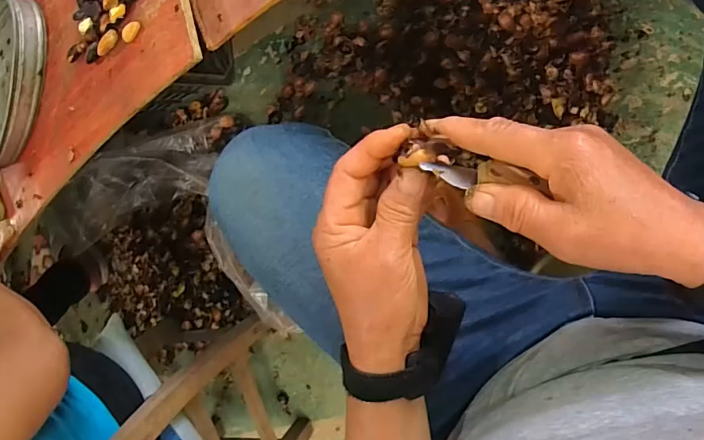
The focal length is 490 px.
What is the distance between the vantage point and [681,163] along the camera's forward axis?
315 millimetres

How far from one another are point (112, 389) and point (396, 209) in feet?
1.890

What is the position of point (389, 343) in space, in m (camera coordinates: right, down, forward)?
(0.021, 0.073, 0.285)

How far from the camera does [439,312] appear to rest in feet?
1.140

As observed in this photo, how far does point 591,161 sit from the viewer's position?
0.208 meters

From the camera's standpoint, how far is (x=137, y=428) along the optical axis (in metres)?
0.528

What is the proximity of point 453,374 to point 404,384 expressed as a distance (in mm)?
107

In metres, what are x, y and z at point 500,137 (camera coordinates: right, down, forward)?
(0.072, -0.042, 0.235)

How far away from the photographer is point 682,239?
195 millimetres

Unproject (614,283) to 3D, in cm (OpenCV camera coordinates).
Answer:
(22.0, 5.0, 36.7)

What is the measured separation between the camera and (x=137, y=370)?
65.5 cm

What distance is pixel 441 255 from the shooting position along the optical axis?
1.380 ft

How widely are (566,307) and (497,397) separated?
10.0 cm

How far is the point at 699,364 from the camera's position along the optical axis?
0.244m

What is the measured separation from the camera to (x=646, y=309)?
0.318 m
